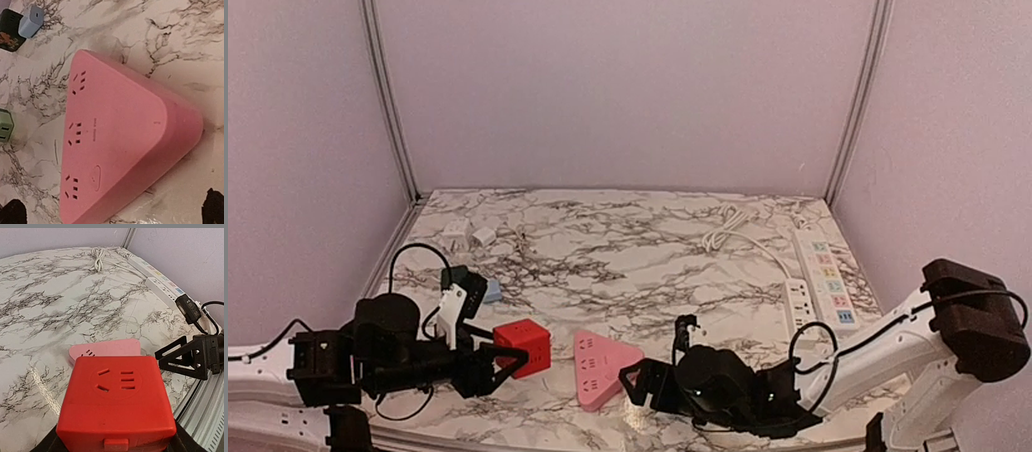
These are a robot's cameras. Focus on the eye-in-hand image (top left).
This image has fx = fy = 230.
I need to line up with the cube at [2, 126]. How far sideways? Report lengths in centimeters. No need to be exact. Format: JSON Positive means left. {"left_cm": 17}
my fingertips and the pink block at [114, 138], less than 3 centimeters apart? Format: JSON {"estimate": false}
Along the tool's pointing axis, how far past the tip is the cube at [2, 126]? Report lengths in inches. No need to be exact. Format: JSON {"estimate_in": 9}
